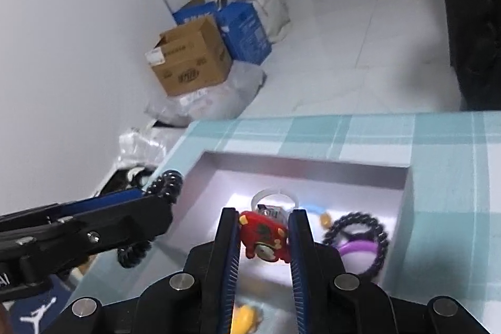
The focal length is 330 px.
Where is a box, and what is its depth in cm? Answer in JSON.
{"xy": [188, 59], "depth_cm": 116.2}
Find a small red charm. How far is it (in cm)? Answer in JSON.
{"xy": [264, 235], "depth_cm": 11.6}
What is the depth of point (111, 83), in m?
1.12
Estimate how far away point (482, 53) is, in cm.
36.5
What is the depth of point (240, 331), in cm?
19.4
